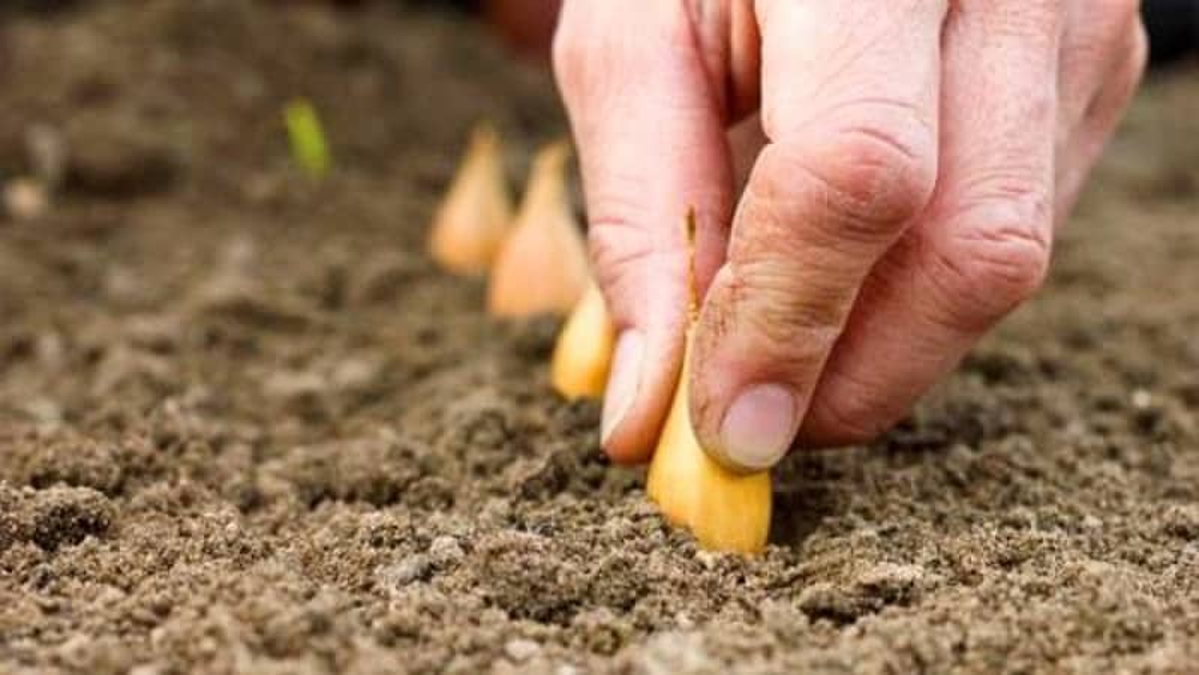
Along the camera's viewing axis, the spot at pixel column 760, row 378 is 35.6 centimeters out.
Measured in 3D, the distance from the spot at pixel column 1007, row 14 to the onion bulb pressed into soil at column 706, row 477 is 7.9 centimeters.
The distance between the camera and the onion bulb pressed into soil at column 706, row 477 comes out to 36.0 centimeters.
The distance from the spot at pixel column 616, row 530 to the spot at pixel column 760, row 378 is 2.9 centimeters.
